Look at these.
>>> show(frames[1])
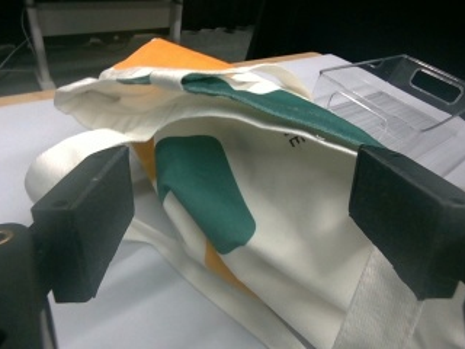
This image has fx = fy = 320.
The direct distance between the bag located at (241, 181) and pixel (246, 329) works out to 11.3 centimeters.
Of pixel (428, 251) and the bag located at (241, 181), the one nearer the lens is pixel (428, 251).
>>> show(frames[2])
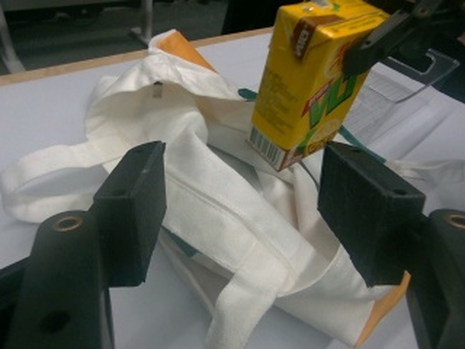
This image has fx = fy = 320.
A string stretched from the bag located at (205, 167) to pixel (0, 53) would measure 182.9 centimeters.
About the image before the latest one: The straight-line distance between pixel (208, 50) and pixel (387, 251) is 248.5 centimeters.
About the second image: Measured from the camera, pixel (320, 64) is 17.6 centimeters away.
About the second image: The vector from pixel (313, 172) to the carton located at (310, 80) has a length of 16.2 centimeters.
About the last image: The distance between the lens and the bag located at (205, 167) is 19.7 centimeters.
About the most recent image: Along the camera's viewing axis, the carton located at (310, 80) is 18.4 centimeters out.
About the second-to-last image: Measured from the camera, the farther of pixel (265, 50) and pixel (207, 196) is pixel (265, 50).
